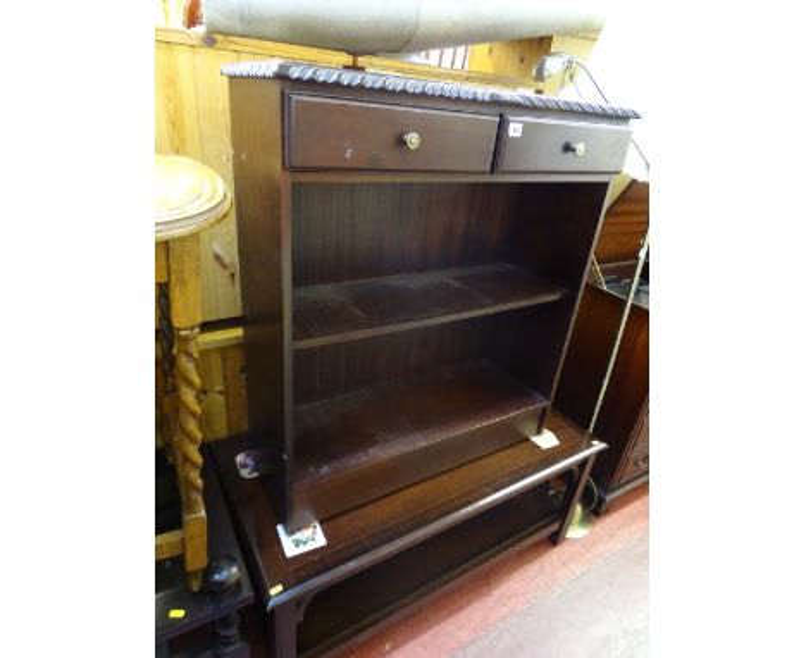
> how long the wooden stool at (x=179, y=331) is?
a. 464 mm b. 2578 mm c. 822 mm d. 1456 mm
c
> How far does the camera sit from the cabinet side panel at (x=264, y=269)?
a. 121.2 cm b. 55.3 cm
a
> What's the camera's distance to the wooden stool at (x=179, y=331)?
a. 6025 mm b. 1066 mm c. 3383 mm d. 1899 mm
b
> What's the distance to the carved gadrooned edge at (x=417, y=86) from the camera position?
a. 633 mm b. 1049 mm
b
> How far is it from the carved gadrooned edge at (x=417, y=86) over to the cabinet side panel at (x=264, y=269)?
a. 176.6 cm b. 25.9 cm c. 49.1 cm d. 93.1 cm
c
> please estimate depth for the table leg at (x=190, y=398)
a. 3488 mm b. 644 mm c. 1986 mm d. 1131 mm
d
